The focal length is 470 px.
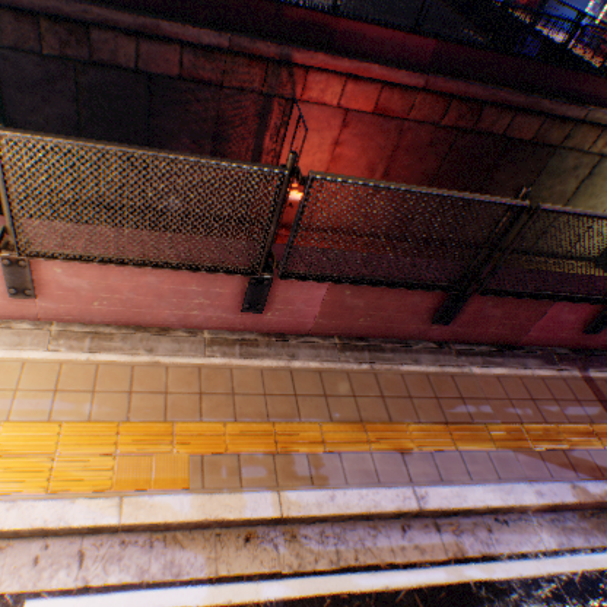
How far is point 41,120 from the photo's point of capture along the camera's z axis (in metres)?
13.3

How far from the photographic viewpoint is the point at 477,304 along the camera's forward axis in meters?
5.85

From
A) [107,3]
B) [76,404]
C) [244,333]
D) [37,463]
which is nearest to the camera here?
[37,463]

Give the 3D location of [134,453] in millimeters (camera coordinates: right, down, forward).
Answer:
(-1537, 1359, 4113)

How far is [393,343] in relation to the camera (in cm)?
601

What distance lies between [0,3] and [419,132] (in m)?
12.3

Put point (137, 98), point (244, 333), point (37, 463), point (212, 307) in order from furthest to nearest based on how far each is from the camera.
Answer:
point (137, 98) > point (244, 333) > point (212, 307) > point (37, 463)

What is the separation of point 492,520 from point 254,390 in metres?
2.77

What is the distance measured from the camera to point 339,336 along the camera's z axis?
5.83m

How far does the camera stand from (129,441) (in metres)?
4.16

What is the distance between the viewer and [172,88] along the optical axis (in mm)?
13351

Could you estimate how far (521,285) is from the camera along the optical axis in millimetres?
5446

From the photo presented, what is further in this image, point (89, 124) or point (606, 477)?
point (89, 124)

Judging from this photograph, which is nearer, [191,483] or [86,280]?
[191,483]

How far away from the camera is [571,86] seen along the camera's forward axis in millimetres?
15991

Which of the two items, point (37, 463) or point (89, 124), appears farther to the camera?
point (89, 124)

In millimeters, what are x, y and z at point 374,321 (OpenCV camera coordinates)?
(839, 227, 5748)

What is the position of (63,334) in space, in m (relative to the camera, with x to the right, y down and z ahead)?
(-2.53, 0.33, 4.73)

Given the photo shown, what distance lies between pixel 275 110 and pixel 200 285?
11212mm

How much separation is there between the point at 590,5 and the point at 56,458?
32.3m

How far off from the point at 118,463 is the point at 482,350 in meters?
4.71

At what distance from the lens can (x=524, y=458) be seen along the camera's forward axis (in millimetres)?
5342

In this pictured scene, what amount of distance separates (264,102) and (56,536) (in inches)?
522
